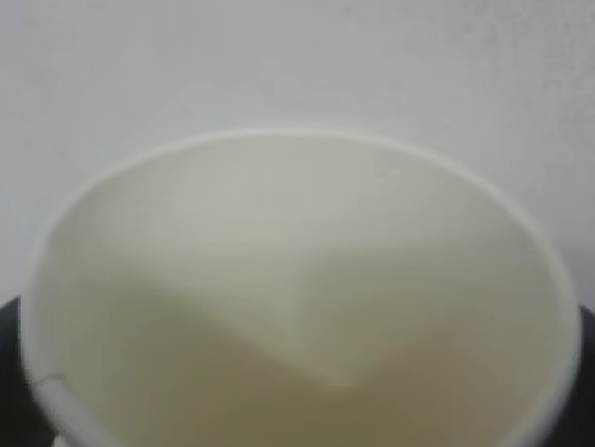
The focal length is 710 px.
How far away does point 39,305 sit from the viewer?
0.111m

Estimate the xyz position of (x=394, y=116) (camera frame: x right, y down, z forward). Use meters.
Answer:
(0.022, -0.024, 0.161)

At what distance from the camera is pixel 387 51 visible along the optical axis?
15.4cm

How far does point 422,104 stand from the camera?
0.158 metres

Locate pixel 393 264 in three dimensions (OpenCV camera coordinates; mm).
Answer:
(19, 8, 143)

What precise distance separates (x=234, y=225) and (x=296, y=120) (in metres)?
0.036

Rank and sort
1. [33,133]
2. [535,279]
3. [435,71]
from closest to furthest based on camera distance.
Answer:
[535,279] < [435,71] < [33,133]

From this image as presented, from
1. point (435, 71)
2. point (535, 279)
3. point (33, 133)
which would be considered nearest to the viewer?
point (535, 279)

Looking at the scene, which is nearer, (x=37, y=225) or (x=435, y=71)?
(x=435, y=71)

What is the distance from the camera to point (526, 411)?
4.61 inches

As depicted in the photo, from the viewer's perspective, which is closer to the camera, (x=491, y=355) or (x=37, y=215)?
(x=491, y=355)

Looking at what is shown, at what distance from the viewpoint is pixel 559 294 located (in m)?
0.116

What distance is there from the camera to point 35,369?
107 mm

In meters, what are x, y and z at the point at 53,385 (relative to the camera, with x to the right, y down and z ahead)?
(-0.036, 0.024, 0.108)

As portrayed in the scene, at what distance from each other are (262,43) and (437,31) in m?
0.039

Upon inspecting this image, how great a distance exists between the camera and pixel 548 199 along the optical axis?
0.161 m

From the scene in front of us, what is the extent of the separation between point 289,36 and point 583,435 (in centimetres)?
9.9

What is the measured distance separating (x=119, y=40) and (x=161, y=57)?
0.037 ft

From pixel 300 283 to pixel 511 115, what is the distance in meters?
0.059

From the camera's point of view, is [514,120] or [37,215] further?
[37,215]

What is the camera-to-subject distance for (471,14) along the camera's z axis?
0.478ft

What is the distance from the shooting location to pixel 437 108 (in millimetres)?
157

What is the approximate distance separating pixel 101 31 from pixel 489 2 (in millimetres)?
91
